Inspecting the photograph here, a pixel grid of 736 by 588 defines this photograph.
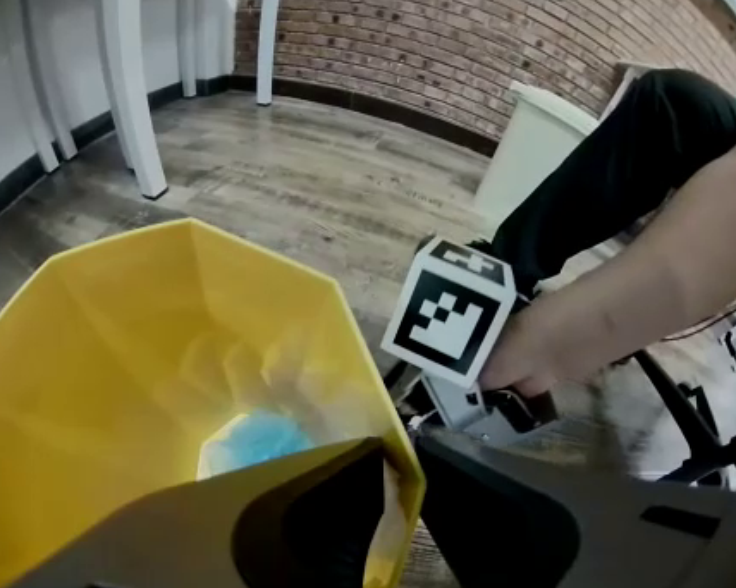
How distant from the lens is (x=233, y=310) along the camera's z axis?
158 mm

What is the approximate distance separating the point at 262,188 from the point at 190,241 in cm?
59.9

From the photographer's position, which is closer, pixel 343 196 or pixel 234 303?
pixel 234 303

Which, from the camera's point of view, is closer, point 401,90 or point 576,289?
point 576,289

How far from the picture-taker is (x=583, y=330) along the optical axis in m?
0.131

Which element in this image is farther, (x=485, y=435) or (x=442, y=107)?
(x=442, y=107)

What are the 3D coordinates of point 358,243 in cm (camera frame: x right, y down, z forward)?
(-2.2, -11.4, 57.8)

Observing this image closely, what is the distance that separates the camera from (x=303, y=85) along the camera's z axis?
1185 mm

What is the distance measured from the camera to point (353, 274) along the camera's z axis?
1.698 ft

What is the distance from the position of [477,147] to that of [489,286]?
1.381m

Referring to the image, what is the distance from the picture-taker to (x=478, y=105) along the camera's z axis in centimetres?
104.7

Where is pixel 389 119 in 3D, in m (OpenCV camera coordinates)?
(0.094, -0.909, 1.219)

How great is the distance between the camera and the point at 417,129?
47.99 inches

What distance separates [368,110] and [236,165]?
852 mm

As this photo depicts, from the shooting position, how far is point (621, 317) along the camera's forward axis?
0.388 ft

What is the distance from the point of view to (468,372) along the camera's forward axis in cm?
14.5

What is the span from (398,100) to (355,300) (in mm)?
1205
